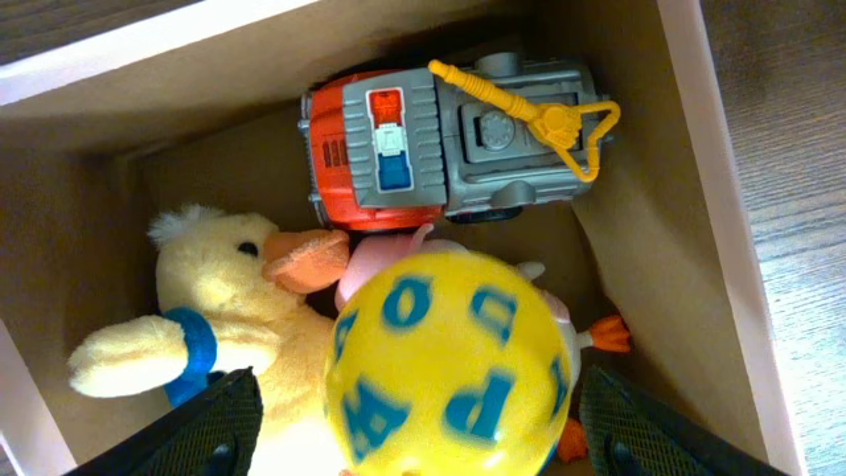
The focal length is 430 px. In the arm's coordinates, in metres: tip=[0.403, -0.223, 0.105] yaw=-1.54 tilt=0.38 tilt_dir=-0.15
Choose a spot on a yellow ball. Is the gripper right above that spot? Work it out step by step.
Yellow ball: pixel (447, 364)
Where the gripper would land: (419, 386)
Gap right in the image ≈ 0.006 m
Gap up in the image ≈ 0.005 m
Image right, in the arm's axes = (cos(yaw), sin(yaw)) = (cos(-1.54), sin(-1.54)) = (0.031, -1.000)
Image up, in the arm's axes = (-sin(yaw), cos(yaw)) = (1.000, 0.031)
Move = gap right × image right + gap up × image up = 0.006 × (0.031, -1.000) + 0.005 × (1.000, 0.031) = (0.005, -0.006) m
Target = tip + move = (0.403, -0.223) + (0.005, -0.006) = (0.408, -0.229) m
Distance to move = √(0.005² + (-0.006)²) = 0.008 m
Lined up (within 0.02 m)? 0.008 < 0.02, so yes
